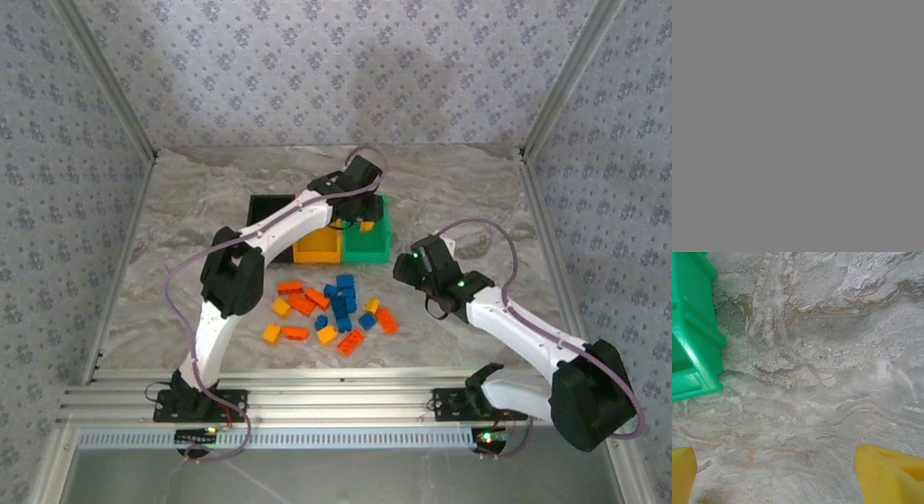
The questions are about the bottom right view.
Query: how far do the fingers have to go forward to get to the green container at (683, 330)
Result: 7.9cm
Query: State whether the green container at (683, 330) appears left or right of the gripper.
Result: left
